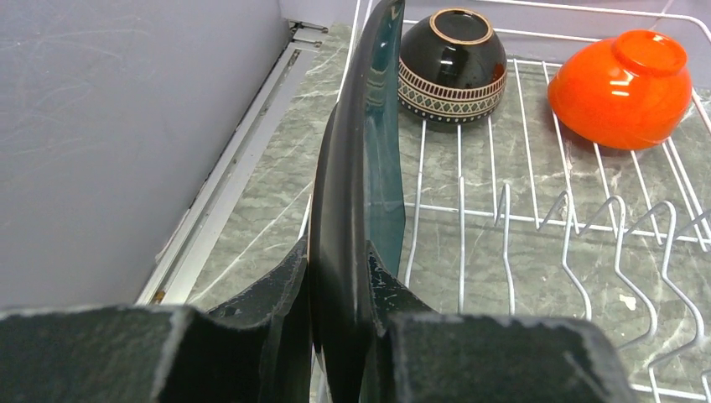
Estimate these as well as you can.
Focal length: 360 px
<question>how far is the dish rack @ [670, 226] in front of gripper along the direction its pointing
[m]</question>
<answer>0.097 m</answer>
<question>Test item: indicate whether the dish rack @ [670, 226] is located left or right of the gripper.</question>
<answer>Right</answer>
